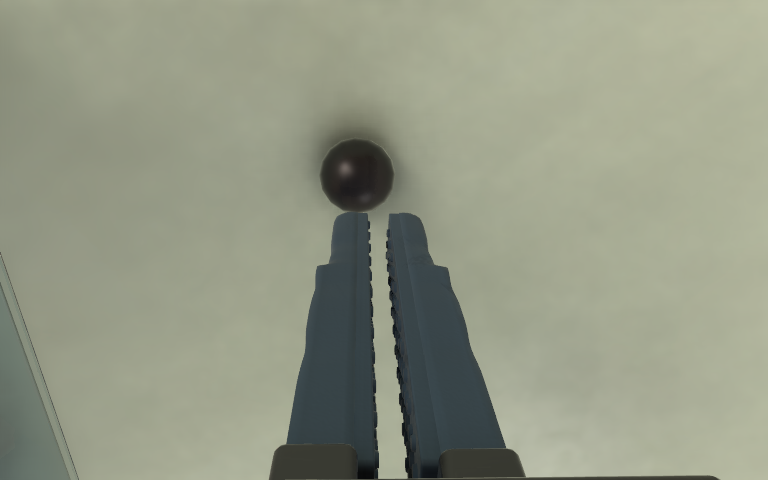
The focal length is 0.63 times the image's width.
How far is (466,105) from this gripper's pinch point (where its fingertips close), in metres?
0.100

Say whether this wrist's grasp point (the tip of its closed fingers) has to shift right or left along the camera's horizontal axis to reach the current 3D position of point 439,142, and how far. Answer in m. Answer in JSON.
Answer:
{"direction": "right", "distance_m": 0.030}

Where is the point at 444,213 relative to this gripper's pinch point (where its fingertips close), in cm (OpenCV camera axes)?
(3.4, -1.2, 9.0)

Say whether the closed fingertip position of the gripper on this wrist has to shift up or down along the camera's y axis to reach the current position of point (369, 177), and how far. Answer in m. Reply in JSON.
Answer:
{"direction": "up", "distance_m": 0.026}

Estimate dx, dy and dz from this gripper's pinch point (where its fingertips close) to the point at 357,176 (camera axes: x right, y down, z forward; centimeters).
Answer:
(-0.9, -2.6, 4.5)

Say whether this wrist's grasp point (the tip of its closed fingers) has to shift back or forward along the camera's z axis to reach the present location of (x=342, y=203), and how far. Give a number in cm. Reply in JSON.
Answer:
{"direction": "forward", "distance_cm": 5.3}

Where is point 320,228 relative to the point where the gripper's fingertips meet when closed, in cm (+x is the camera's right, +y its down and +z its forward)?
(-3.2, -0.4, 9.1)

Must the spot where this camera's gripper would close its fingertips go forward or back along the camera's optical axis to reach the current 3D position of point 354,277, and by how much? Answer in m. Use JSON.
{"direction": "back", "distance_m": 0.045}

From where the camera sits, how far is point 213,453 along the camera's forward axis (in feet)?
1.076

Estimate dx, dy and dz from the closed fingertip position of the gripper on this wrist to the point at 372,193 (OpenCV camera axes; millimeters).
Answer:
(-3, -19, 49)

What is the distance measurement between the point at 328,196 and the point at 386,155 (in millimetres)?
33

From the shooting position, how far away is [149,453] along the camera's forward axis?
325 millimetres

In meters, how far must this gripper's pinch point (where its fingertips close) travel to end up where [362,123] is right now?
0.087

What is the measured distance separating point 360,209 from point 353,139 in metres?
0.032

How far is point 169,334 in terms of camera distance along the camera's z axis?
28.4 cm

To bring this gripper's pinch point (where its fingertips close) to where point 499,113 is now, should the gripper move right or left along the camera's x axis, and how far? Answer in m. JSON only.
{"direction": "right", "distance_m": 0.058}

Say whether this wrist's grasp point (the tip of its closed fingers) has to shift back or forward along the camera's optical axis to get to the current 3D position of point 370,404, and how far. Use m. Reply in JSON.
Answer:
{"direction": "back", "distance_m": 0.083}

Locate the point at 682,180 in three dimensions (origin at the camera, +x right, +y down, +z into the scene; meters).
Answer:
(0.158, -0.031, 0.257)

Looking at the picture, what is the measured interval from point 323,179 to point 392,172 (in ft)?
0.104

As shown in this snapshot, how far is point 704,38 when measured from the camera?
0.741 ft
